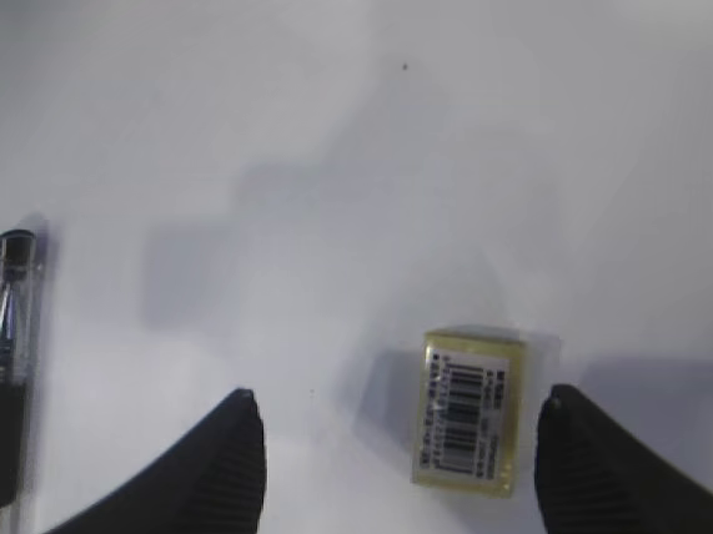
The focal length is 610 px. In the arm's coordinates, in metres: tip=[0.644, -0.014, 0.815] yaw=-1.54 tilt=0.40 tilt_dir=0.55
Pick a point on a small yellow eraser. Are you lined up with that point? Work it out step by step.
Small yellow eraser: pixel (467, 404)
Going straight down, the gripper lands at: (411, 379)
Error right in the image ~ 0.014 m
Error up in the image ~ 0.000 m
Image right, in the arm's axes = (cos(yaw), sin(yaw)) = (cos(-1.54), sin(-1.54)) = (0.031, -1.000)
Image up, in the arm's axes = (-sin(yaw), cos(yaw)) = (1.000, 0.031)
Move = error right * image right + error up * image up = 0.014 * (0.031, -1.000) + 0.000 * (1.000, 0.031) = (0.000, -0.014) m
Goal = tip + move = (0.644, -0.014) + (0.000, -0.014) = (0.644, -0.028) m
Distance to move = sqrt(0.000**2 + (-0.014)**2) = 0.014 m
Lined up (within 0.02 m)? 0.014 < 0.02, so yes
